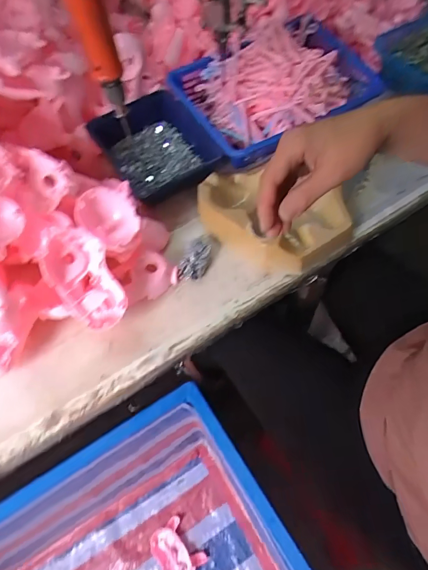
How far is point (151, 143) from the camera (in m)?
0.522
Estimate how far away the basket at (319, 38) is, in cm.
57.8
